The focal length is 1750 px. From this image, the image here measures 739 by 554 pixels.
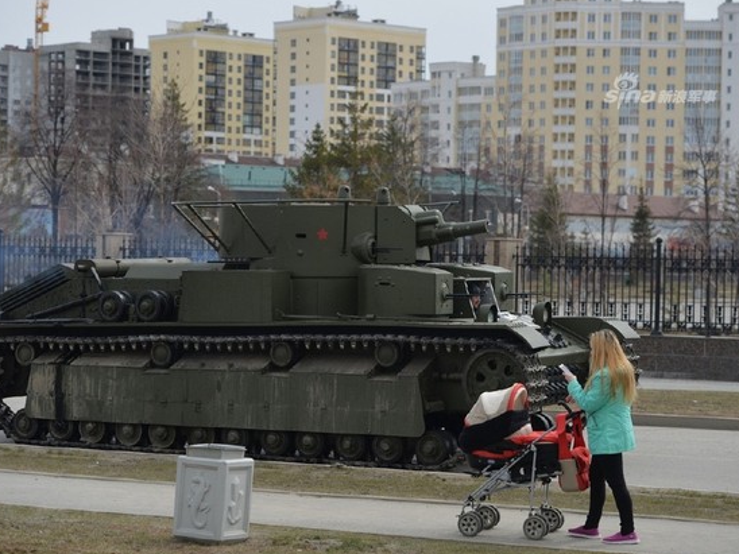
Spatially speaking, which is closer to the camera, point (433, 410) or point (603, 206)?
point (433, 410)

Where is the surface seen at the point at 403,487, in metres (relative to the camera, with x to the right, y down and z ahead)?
(0.32, 1.94, 16.14)

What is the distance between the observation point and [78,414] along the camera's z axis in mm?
20304

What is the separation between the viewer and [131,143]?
69.7 m

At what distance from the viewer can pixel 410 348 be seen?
18.8 m

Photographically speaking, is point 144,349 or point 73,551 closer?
point 73,551

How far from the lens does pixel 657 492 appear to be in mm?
15926

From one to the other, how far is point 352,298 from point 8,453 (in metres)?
4.10

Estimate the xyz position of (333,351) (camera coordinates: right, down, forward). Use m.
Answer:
(-0.39, 0.81, 19.25)

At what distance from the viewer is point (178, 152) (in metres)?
64.3

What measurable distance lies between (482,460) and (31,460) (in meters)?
6.04

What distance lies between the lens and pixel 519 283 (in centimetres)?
3474

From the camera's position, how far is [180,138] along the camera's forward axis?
67.0 meters

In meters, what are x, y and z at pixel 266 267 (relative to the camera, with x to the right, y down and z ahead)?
(-1.16, -0.11, 19.82)

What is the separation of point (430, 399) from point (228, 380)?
91.7 inches

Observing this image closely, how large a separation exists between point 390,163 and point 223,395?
3781 centimetres

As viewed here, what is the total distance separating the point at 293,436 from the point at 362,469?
2080 mm

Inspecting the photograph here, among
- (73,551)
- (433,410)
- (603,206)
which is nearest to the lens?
(73,551)

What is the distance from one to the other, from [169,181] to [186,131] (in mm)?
13224

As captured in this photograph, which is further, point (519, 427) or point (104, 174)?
point (104, 174)

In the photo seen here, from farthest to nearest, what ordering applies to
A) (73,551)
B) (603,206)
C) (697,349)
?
(603,206) → (697,349) → (73,551)

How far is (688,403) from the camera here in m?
24.6

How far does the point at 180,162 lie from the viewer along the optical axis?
6362 cm
